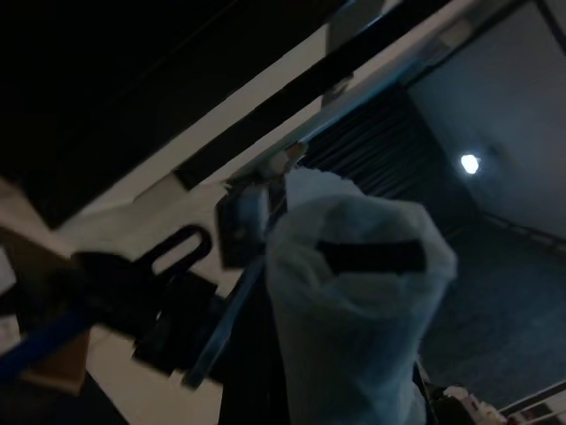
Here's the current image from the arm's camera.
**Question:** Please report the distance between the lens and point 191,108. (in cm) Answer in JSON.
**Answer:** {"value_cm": 86.0}

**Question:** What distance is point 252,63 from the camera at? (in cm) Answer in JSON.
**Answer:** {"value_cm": 84.8}

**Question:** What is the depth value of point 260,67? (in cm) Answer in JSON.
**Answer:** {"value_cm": 85.7}

